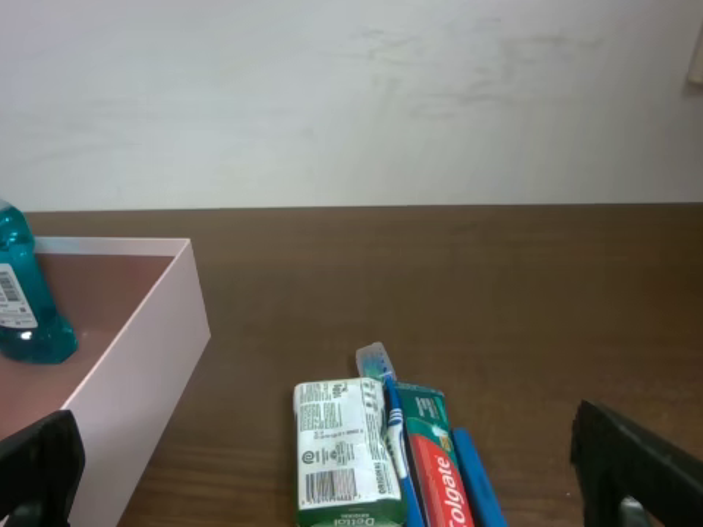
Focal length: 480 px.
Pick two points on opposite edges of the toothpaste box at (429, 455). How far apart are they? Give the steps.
Real size ≈ 2.5 cm
Opposite edges: (412, 459), (454, 450)
Size in the image = sqrt((454 - 412)^2 + (459 - 450)^2) = 43 px
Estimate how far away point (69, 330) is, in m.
0.39
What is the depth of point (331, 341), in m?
0.39
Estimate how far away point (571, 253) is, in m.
0.49
